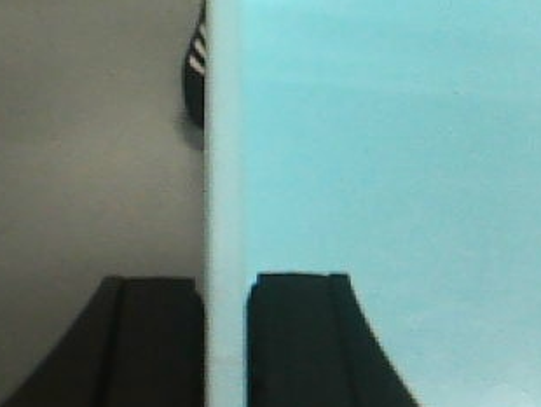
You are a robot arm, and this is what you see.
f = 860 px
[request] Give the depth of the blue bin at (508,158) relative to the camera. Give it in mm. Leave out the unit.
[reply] 223
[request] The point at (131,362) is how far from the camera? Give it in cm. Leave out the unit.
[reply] 9.5
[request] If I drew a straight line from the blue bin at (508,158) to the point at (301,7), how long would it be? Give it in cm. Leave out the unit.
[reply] 6.9
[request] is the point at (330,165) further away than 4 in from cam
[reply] yes
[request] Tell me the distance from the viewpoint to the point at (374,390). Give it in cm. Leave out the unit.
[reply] 9.1
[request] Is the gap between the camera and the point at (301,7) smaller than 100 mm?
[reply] no
